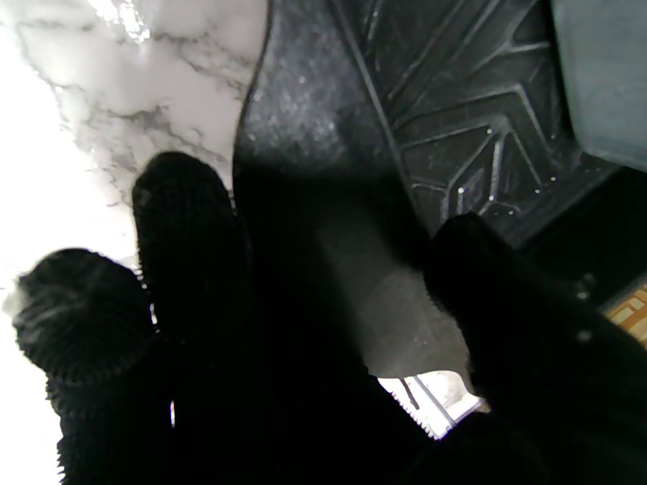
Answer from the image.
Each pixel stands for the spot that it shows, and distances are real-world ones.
**Question:** Find the distance between the point at (198, 60) and the point at (30, 389). Tell me briefly.
**Answer:** Around 16.1 centimetres.

**Question:** How far off is the point at (30, 389) from whoever took this picture? Tell me briefly.
**Answer:** Approximately 16.3 centimetres.

**Question:** how far between the point at (61, 168) and the point at (99, 31)
Tell me briefly.
**Answer:** Best guess: 4.7 centimetres.

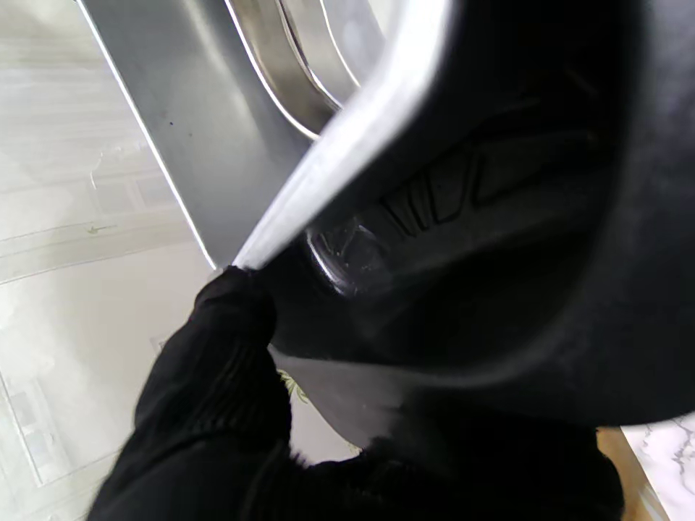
**Question:** Find the distance between the point at (55, 423) and the point at (12, 221). Tell me briefly.
**Answer:** Around 23.7 centimetres.

**Question:** How far off is the point at (56, 447) from whoever took this picture? Tell me briefly.
**Answer:** Approximately 41.8 centimetres.

**Question:** how far between the point at (656, 500) and the point at (2, 184)
Tell me briefly.
**Answer:** Best guess: 77.9 centimetres.

